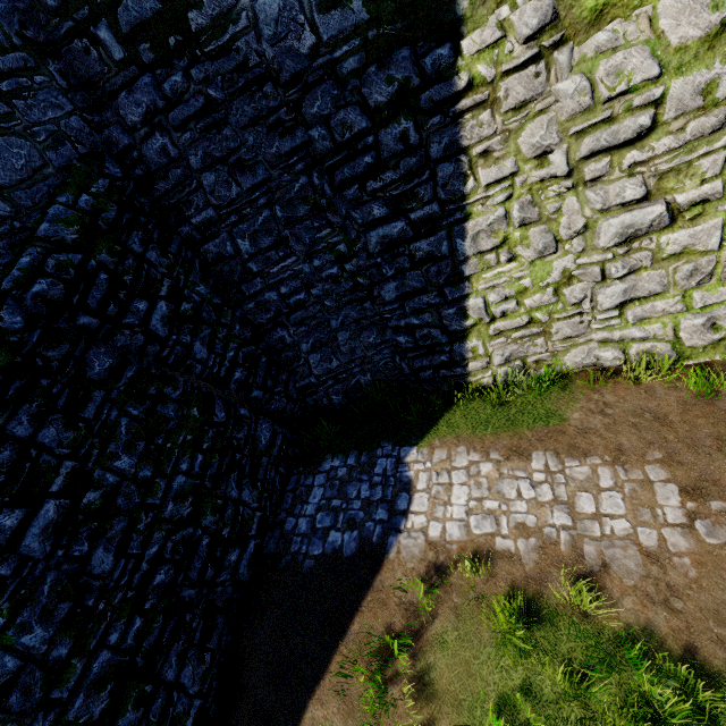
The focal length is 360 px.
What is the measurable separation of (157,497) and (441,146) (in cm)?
672

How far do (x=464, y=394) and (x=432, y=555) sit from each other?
3.21 meters

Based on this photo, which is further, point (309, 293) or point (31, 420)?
point (309, 293)

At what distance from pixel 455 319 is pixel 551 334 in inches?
69.4

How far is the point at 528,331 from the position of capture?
669 centimetres

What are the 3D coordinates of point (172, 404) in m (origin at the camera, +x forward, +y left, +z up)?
(5.90, 3.09, -0.67)

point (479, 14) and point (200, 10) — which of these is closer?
point (479, 14)

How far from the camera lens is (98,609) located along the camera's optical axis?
15.1ft

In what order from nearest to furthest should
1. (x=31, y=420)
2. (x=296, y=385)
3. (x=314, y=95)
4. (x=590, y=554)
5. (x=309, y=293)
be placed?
(x=31, y=420), (x=590, y=554), (x=314, y=95), (x=309, y=293), (x=296, y=385)

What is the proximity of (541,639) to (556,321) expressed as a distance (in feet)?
15.7

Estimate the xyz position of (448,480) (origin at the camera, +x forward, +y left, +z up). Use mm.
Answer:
(6262, -1477, -2025)

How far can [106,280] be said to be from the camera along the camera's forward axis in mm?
5395

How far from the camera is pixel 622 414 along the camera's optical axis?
5938 mm

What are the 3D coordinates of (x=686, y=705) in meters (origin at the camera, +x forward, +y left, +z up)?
(3.43, -3.06, -3.23)

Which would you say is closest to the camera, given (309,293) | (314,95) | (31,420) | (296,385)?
(31,420)

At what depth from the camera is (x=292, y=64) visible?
5383 millimetres

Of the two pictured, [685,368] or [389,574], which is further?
[685,368]

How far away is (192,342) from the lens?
6.42 m

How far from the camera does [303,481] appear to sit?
7445 millimetres

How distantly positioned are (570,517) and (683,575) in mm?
1254

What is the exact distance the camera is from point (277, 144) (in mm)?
6051

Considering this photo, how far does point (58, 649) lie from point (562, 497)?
669 cm

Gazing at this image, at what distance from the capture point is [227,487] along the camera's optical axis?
6.28 meters
